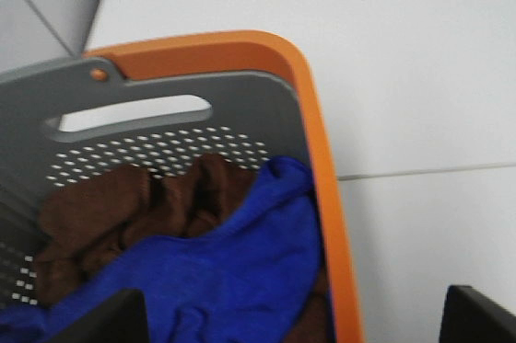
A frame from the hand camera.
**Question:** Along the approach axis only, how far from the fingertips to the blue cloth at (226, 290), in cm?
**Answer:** approximately 19.1 cm

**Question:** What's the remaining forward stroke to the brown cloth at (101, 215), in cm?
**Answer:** approximately 22.0 cm

